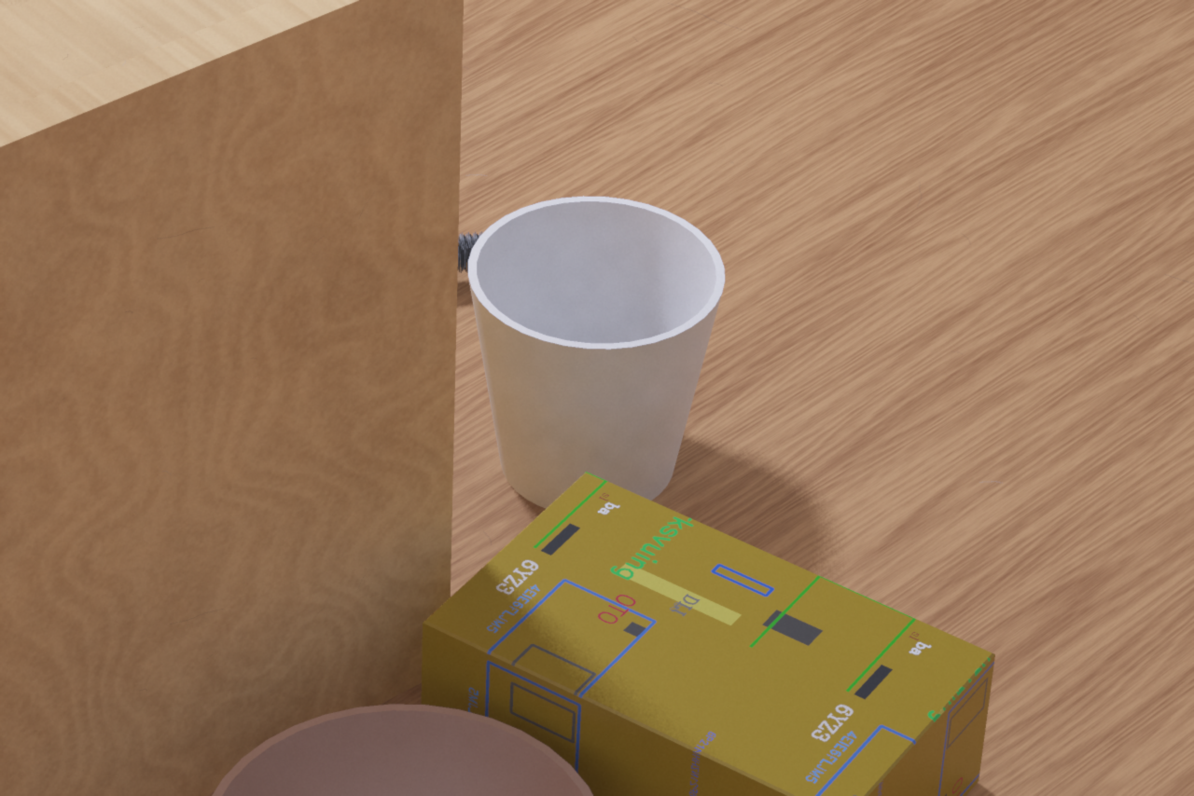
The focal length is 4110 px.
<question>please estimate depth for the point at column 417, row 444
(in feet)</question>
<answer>4.4</answer>
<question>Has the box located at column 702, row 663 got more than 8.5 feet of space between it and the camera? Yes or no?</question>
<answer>No</answer>
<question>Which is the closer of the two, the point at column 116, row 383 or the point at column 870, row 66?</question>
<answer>point at column 116, row 383</answer>
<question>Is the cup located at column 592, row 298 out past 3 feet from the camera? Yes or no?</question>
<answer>Yes</answer>
